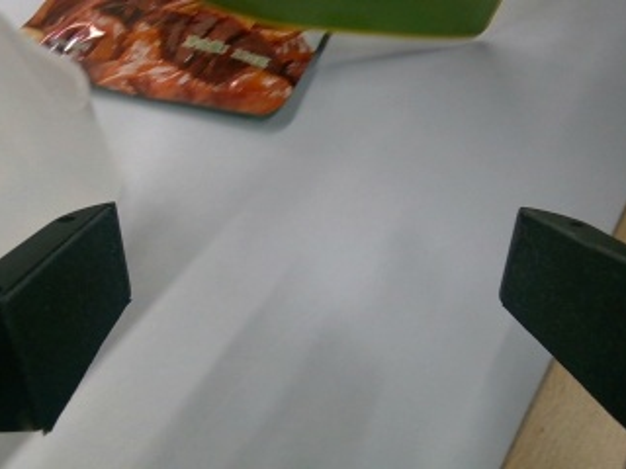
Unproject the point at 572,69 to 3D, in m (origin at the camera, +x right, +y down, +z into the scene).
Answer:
(0.120, -0.077, 0.203)

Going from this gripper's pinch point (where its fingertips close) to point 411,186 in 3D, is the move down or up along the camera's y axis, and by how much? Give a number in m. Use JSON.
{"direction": "up", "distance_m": 0.025}

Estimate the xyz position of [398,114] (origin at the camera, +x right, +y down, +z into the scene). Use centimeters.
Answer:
(3.7, -5.3, 19.1)

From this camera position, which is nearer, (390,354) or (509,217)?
(390,354)

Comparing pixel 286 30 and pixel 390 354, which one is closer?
pixel 390 354

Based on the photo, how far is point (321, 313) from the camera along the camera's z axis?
143 millimetres

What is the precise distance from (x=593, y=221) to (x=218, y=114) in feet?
0.516

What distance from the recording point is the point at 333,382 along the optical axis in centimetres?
13.1

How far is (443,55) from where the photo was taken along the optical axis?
0.210 meters

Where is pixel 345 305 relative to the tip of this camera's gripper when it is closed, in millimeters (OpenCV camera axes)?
(8, 18, 31)

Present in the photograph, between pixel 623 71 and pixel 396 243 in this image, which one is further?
pixel 623 71

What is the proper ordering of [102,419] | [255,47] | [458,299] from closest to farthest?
[102,419], [458,299], [255,47]

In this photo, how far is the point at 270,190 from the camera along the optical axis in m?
0.169

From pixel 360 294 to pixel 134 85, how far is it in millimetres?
144

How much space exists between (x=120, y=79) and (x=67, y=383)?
0.168m

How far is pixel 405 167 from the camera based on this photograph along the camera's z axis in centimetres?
17.5

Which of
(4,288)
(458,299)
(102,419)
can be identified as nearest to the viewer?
(4,288)

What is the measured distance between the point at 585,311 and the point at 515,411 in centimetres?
6.3

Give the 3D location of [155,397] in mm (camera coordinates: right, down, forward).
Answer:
(-49, 51, 128)

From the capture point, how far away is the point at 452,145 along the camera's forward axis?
0.181 meters

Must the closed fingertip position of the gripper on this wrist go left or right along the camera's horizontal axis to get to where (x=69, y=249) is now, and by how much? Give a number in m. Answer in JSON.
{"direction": "left", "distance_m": 0.046}

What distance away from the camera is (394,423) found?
12.5cm

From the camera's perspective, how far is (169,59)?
0.652 ft

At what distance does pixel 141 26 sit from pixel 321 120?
0.353 feet

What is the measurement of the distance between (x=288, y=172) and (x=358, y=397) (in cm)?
9.0

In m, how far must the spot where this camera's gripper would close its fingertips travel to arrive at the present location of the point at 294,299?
0.037

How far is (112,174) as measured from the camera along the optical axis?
0.163 m
